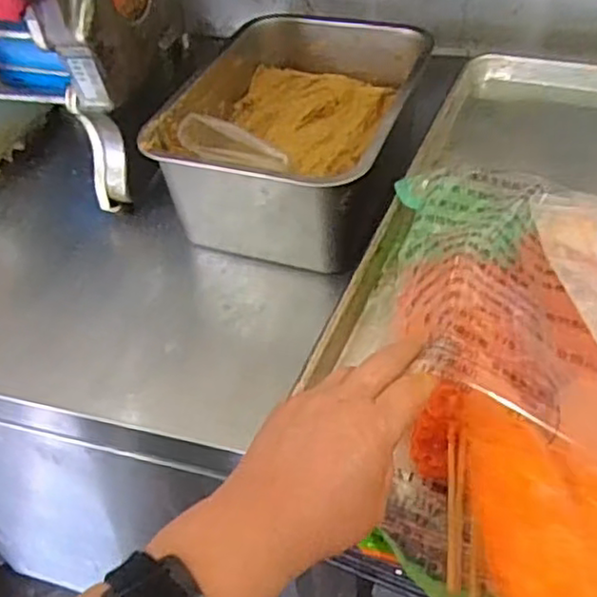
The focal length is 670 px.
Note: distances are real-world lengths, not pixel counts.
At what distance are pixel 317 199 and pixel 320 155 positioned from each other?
204mm

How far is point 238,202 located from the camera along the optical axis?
73.5cm

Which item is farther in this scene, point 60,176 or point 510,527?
point 60,176

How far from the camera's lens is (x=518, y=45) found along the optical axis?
1.14 meters

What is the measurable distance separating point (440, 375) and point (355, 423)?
0.06 metres

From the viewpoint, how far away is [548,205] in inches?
21.02

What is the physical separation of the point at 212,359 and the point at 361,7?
73.3 cm

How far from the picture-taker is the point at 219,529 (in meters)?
0.31

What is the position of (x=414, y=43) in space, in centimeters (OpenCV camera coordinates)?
(14.8, -32.7, 85.9)

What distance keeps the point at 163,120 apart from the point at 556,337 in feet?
1.69

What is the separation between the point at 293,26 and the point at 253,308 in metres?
0.41

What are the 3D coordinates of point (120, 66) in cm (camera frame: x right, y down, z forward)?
(-20.0, -26.0, 74.9)

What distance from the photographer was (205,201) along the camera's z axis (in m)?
0.75

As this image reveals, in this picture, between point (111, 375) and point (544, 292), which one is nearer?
point (544, 292)

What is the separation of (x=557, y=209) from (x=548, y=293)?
0.316 feet

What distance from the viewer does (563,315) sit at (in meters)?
0.45

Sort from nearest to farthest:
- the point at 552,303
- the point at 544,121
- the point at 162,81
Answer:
the point at 552,303 → the point at 544,121 → the point at 162,81

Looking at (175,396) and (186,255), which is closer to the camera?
(175,396)

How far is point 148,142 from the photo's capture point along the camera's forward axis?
0.72 metres

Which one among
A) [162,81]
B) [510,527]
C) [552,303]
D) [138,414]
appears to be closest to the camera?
[510,527]

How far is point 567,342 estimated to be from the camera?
434 millimetres

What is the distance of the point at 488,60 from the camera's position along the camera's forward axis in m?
0.82

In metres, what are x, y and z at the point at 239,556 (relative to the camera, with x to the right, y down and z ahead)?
(-0.026, 0.113, 0.299)
